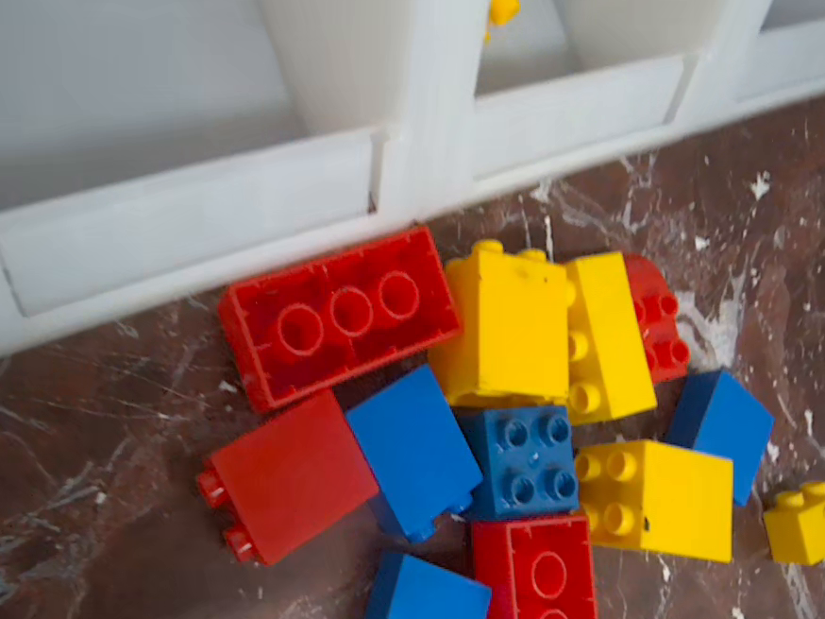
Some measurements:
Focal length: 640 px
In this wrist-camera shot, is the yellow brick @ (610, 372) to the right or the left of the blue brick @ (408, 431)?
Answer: right
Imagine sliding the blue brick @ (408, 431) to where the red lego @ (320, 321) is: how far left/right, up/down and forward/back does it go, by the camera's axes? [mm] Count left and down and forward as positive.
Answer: [25, -28, -15]
